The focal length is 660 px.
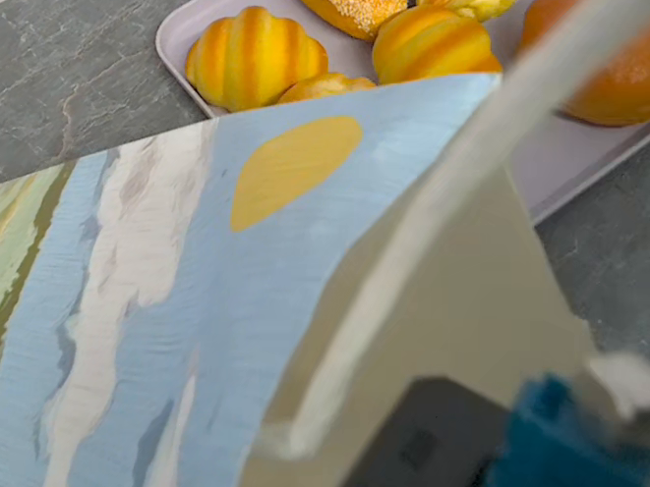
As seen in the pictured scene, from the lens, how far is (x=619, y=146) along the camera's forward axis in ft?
1.412

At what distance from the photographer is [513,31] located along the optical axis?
0.472 metres

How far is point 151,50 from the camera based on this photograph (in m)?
0.470

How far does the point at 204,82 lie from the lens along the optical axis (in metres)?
0.423

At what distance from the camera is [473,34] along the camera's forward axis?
0.403m

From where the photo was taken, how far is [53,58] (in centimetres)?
46.7

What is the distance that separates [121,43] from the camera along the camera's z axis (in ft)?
1.556

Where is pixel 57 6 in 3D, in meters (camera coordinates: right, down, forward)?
(-0.217, -0.181, 0.494)

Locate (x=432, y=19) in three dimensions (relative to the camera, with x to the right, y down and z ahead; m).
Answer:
(0.060, -0.126, 0.410)

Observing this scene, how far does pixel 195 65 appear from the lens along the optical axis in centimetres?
42.6

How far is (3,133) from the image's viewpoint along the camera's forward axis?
1.423ft
